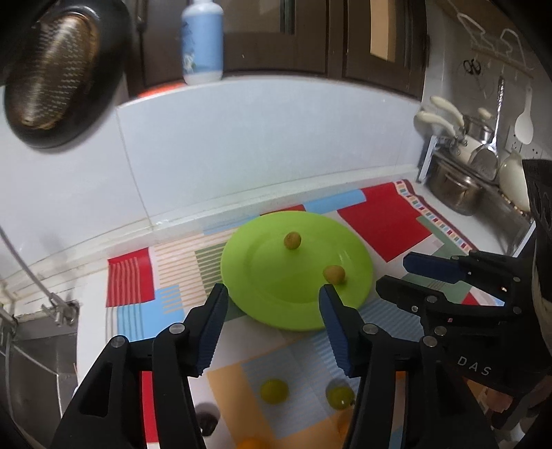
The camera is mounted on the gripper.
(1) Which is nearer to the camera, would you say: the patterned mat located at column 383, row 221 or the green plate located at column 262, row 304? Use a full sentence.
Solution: From the camera's viewpoint, the closer of the patterned mat located at column 383, row 221 and the green plate located at column 262, row 304 is the green plate.
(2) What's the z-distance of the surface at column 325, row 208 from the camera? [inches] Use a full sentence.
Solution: The distance from the camera to the surface at column 325, row 208 is 16.0 in.
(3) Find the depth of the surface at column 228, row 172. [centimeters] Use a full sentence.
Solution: Measured from the camera, the surface at column 228, row 172 is 32.0 cm away.
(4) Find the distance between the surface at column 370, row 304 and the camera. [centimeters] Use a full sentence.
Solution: The surface at column 370, row 304 lies at roughly 25.9 cm from the camera.
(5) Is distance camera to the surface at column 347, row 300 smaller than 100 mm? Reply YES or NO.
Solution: NO
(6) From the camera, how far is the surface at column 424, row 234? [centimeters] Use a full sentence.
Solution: The depth of the surface at column 424, row 234 is 36.6 cm.
